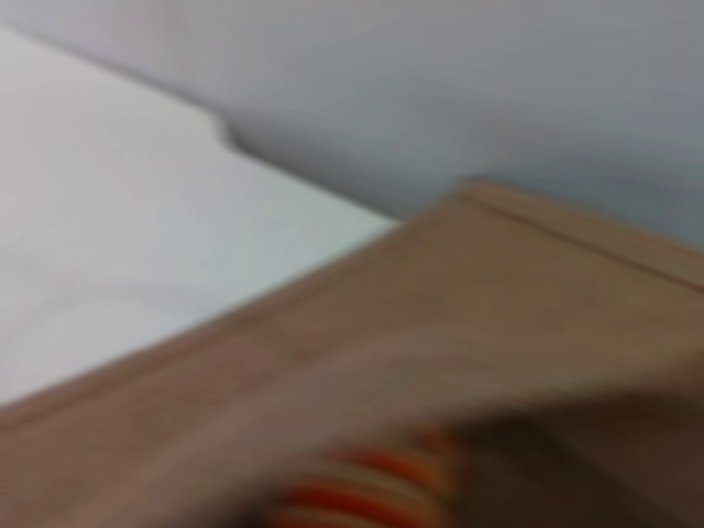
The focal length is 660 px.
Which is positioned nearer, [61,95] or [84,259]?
[84,259]

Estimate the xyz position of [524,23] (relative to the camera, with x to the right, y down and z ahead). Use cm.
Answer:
(8.4, -12.4, 34.4)

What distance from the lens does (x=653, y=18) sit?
0.309m

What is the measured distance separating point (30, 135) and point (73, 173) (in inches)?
2.63

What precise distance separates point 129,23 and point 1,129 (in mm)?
127

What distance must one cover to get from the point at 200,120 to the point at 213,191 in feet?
0.301

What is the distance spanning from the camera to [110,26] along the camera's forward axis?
1.768 ft

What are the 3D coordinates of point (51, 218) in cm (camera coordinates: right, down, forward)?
(-20.2, -3.1, 44.1)

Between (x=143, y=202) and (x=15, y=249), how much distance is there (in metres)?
0.082

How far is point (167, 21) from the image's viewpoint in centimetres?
49.4

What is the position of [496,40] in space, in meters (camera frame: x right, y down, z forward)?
(0.073, -0.120, 0.358)

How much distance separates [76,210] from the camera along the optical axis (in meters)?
0.446

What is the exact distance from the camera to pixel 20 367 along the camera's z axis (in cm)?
35.8

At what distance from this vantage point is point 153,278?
0.403 metres

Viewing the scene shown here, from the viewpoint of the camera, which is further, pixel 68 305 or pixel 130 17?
pixel 130 17

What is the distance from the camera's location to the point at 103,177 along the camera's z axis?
18.52 inches

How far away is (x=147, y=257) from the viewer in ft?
1.359

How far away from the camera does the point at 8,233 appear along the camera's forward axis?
0.431 m

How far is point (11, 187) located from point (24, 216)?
1.42 inches

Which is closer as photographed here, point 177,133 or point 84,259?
point 84,259

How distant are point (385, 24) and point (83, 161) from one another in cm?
24.3
